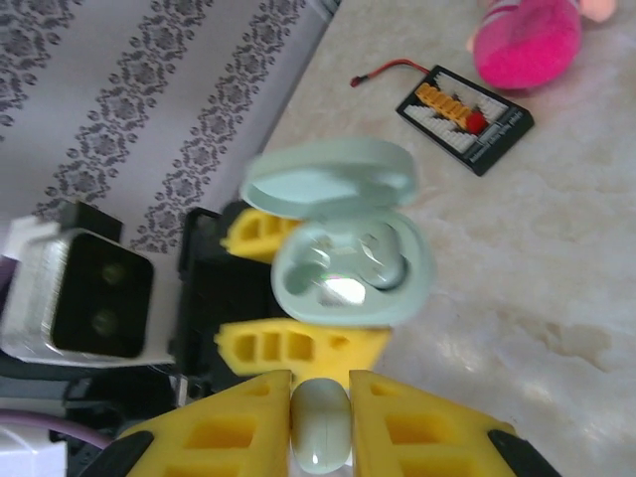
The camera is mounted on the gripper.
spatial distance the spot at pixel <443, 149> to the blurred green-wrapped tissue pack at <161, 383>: not in this picture
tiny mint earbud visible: yep
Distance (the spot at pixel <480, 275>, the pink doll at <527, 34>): 203 millimetres
